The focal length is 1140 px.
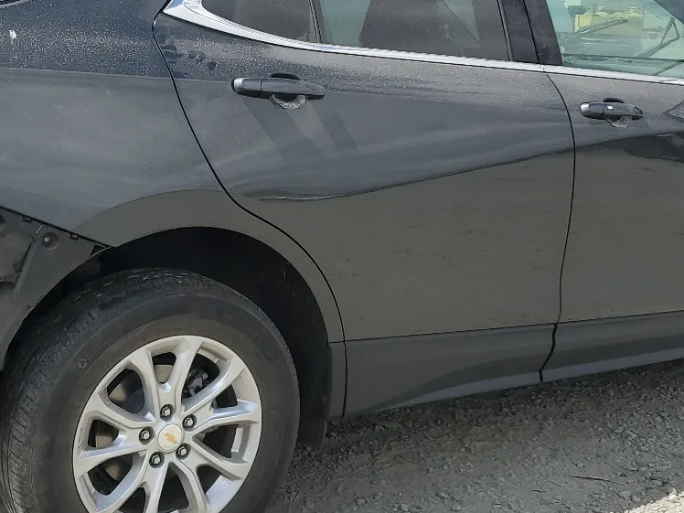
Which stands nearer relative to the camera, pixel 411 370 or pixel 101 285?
pixel 101 285

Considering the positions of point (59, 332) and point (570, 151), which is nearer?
point (59, 332)

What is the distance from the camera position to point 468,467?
4015 mm

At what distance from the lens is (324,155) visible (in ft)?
10.4

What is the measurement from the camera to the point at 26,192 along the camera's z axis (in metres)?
2.76

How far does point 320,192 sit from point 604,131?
111cm

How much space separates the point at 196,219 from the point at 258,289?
50 centimetres

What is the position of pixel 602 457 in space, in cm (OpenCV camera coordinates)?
(93, 72, 415)

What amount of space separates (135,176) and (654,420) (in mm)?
2536

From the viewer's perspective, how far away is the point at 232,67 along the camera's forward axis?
10.0ft

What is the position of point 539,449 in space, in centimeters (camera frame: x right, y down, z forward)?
(72, 70, 419)

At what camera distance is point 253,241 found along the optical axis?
10.6ft

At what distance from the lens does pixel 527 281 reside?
3689 mm

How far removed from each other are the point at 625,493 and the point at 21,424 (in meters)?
2.08

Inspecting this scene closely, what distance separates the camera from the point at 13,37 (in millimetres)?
2810

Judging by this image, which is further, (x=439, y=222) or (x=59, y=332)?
(x=439, y=222)

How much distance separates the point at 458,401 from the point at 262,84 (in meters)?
1.95

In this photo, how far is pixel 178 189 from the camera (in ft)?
9.63

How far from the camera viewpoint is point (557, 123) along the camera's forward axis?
364 centimetres

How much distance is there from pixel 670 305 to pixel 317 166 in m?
1.62

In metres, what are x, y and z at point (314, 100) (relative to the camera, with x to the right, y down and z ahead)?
(-0.08, -0.44, 3.17)
